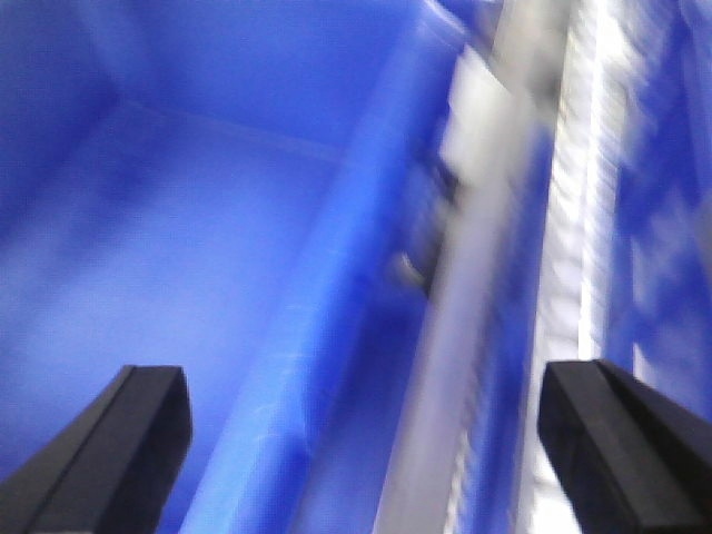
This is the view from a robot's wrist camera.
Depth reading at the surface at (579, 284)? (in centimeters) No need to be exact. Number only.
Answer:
42
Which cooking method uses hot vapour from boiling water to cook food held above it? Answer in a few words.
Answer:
Steaming
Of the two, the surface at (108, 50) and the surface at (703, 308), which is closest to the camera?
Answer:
surface at (703, 308)
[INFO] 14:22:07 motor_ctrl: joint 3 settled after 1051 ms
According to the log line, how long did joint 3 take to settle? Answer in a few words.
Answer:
1051 ms
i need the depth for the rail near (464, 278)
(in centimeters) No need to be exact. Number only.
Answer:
41
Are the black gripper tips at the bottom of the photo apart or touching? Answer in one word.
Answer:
Apart
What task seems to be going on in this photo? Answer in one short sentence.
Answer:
A gripper seems to be moving close to a smooth blue object, though the exact task isn't clear.
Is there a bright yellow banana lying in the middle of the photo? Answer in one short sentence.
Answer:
No, there is no banana there.
